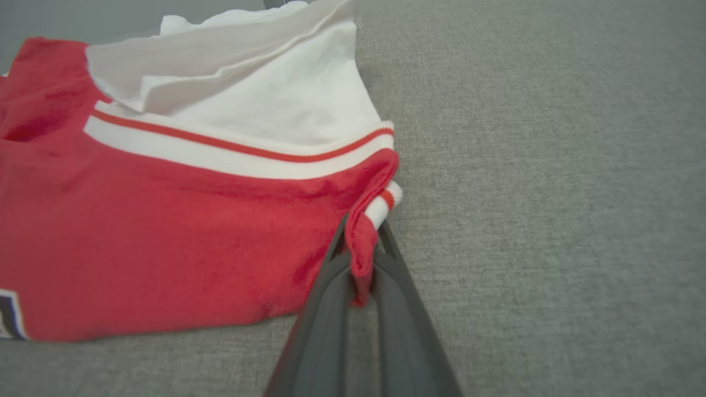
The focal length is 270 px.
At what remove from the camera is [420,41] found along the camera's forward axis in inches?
7.31

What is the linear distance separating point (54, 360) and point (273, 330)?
0.278 ft

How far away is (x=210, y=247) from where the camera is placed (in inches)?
4.31

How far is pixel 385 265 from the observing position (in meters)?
0.076

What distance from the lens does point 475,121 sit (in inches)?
5.33

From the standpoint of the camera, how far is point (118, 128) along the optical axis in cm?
14.1

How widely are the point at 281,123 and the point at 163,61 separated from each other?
0.091m

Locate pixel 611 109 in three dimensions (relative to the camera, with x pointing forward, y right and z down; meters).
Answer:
(0.133, 0.133, -0.045)

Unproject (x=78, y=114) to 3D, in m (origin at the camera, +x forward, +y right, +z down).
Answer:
(0.154, -0.162, -0.049)

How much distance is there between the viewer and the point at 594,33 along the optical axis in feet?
0.584

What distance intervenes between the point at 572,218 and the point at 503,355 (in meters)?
0.060

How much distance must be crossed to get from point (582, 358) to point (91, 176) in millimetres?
210

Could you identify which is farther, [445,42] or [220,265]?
[445,42]

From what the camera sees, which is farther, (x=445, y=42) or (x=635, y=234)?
(x=445, y=42)

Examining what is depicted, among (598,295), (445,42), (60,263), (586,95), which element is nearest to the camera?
(598,295)

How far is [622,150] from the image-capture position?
0.388 feet

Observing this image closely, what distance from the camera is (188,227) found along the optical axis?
0.114 m

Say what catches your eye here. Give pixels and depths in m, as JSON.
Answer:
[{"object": "garment", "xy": [165, 231], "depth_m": 0.113}]
